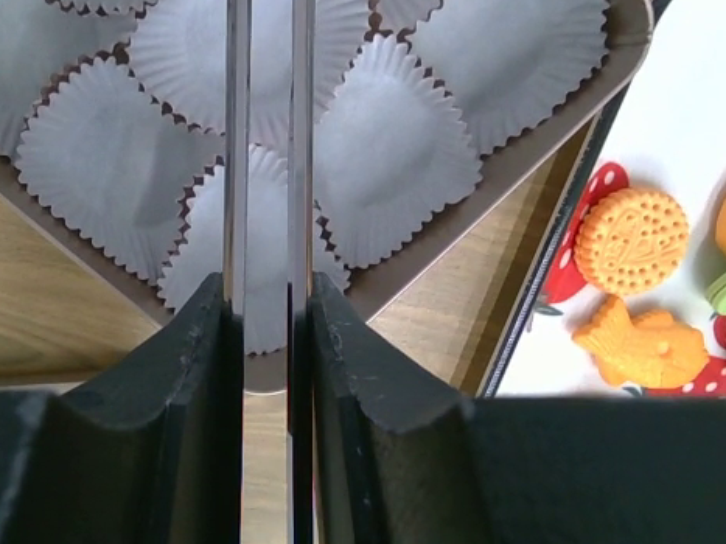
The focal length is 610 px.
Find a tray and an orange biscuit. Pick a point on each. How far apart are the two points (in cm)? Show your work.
Tray: at (684, 146), depth ~ 25.6 cm
Orange biscuit: at (633, 237), depth ~ 25.4 cm
Gap in the image plane ~ 4.5 cm
Depth gap = 25.6 - 25.4 = 0.2 cm
Distance = sqrt(gap in the image plane**2 + depth gap**2) = sqrt(4.5**2 + 0.2**2) = 4.5 cm
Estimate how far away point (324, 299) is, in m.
0.124
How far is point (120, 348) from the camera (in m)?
0.262
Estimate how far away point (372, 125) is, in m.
0.227
